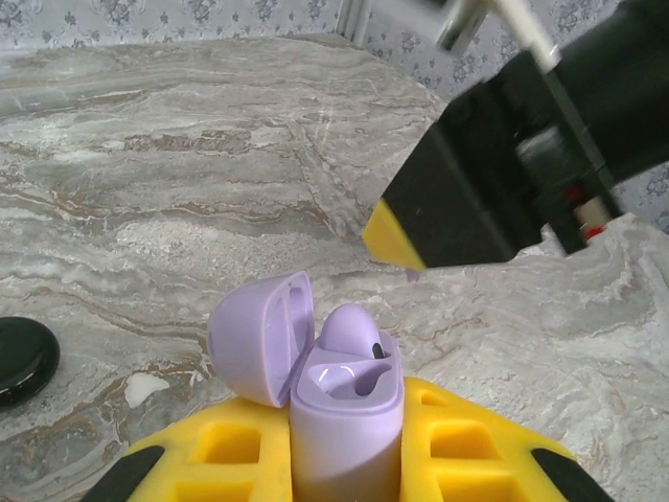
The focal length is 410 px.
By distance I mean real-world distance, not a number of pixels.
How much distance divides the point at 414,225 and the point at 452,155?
2.9 centimetres

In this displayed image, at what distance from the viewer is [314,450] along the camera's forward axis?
63 millimetres

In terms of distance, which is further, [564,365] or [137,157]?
[137,157]

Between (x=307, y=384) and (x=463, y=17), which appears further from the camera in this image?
(x=463, y=17)

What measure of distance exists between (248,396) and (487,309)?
0.994 ft

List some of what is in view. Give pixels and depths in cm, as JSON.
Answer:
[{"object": "charging case", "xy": [345, 418], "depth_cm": 6.0}]

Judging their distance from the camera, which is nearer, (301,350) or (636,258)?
(301,350)

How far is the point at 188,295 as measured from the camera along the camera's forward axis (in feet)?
0.884

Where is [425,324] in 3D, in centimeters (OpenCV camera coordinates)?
(7.0, 5.5, 30.5)

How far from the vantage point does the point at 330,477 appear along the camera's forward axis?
6.4cm

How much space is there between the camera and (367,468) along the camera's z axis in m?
0.063

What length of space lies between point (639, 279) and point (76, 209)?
53.1 cm

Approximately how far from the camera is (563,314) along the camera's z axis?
0.356 metres

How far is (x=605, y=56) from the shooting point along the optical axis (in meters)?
0.124

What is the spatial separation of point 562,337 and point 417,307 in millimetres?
129

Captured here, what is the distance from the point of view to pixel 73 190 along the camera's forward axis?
30.6cm

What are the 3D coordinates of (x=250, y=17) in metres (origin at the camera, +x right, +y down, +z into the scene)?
(-0.128, -0.365, 0.635)

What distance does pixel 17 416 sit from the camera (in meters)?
0.195
